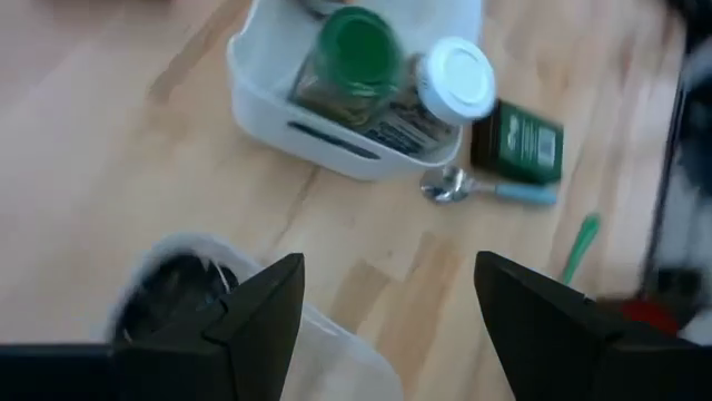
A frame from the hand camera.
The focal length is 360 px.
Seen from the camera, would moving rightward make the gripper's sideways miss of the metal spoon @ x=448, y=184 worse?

no

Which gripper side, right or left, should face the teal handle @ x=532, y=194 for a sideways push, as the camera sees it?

right

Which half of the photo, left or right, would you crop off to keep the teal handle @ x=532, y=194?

left

